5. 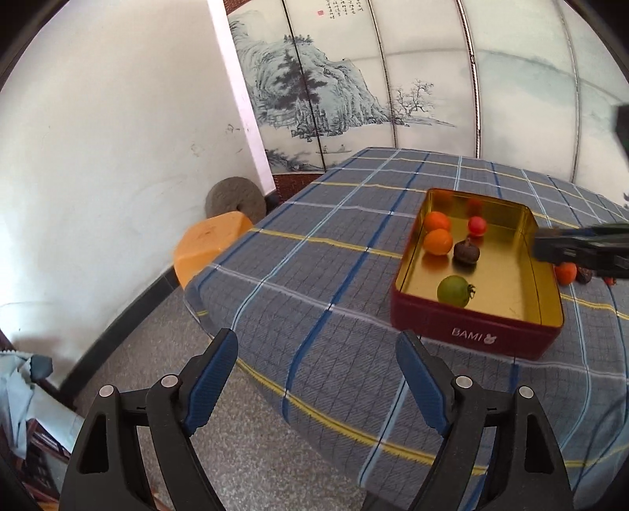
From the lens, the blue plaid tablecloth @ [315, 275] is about 0.313m away.
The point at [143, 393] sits 0.061m from the camera.
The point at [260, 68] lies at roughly 1.176m from the camera.
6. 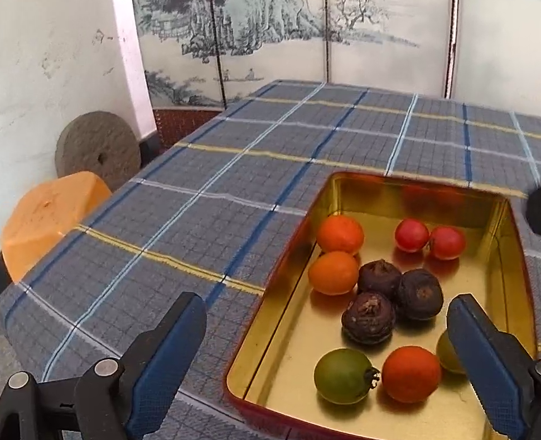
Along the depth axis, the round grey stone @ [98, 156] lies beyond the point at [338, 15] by 0.454m.
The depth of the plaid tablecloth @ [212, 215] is 0.379m.
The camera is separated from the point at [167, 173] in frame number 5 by 1.216m.
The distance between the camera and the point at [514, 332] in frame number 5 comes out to 0.146m.
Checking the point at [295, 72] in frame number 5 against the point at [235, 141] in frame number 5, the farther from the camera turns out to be the point at [235, 141] in frame number 5.
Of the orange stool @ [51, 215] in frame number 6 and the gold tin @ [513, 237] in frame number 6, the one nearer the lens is the gold tin.
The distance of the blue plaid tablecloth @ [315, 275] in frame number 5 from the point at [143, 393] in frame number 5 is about 0.261m.
